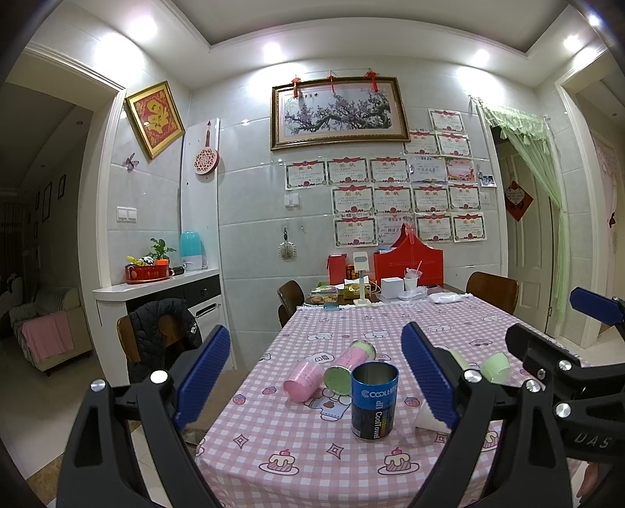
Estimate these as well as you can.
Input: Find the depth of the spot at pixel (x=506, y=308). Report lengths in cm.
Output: Approx. 80.6cm
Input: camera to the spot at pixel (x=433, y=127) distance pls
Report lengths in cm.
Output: Approx. 139.0cm
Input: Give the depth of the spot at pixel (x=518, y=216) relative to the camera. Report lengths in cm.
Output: Approx. 179.0cm
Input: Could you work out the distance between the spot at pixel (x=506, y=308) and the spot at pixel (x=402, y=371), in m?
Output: Approx. 0.740m
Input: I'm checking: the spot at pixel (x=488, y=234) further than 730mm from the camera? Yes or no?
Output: Yes
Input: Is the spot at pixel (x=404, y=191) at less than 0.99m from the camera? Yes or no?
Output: No
